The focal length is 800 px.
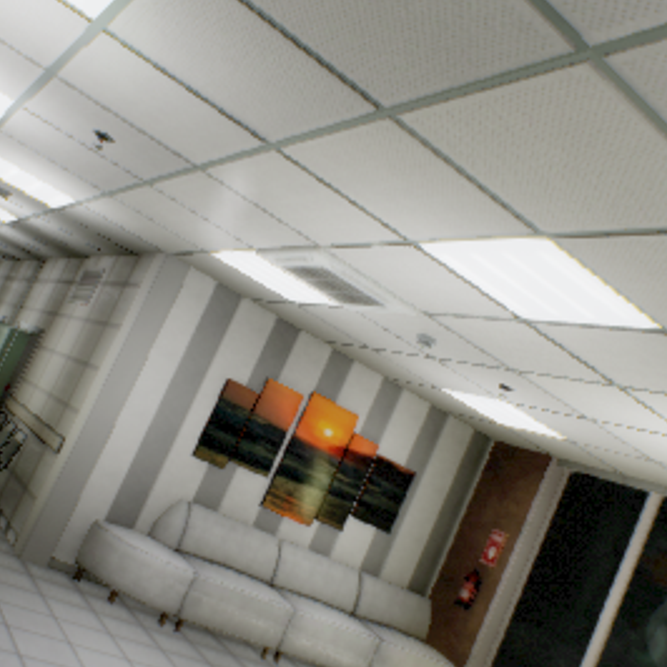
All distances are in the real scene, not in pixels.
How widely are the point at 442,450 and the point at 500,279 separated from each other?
578 centimetres

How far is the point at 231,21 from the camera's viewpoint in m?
3.10

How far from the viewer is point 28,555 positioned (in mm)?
7433

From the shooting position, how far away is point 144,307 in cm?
789

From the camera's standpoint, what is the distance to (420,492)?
9.93m

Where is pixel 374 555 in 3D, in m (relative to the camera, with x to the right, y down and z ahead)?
(0.46, 2.70, 9.63)

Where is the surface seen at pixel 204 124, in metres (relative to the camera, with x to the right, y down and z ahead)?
(-0.69, -1.09, 4.23)

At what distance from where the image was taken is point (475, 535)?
10.0 m

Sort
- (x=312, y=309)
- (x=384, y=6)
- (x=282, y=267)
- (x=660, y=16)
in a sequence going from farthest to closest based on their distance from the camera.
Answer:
1. (x=312, y=309)
2. (x=282, y=267)
3. (x=384, y=6)
4. (x=660, y=16)

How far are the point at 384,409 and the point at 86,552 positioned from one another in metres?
3.80

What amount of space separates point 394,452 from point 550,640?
266 centimetres

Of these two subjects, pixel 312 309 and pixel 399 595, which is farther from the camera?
pixel 399 595

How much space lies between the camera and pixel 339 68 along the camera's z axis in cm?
310

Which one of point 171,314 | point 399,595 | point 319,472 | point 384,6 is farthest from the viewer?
point 399,595

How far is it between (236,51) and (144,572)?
17.8 ft

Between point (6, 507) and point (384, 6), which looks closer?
point (384, 6)

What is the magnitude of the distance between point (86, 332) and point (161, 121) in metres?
5.16

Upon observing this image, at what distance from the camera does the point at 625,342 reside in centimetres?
470

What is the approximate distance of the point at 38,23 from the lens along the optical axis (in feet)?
12.7

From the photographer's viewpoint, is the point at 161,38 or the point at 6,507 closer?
the point at 161,38

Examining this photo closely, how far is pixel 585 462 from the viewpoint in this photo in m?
9.12

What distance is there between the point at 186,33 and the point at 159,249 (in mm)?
4798

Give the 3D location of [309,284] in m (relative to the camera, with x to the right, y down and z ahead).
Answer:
(-0.22, -0.37, 6.39)
